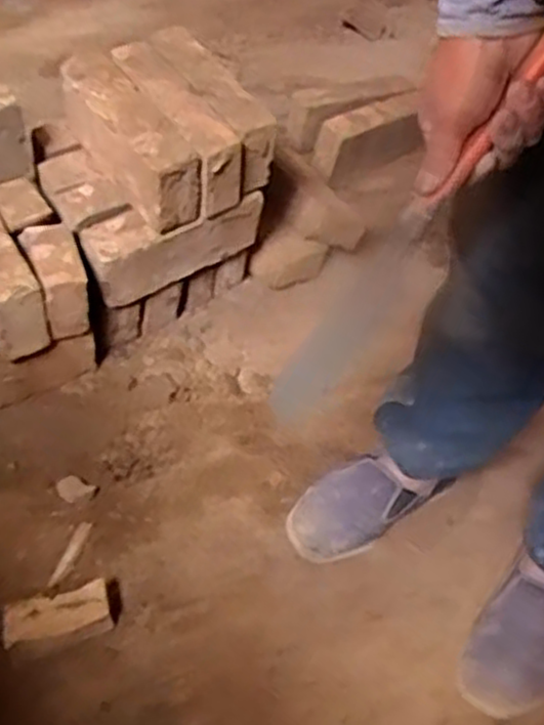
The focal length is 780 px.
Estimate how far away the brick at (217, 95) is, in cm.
101.4
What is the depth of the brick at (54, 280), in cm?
96.6
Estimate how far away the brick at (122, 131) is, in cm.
97.3
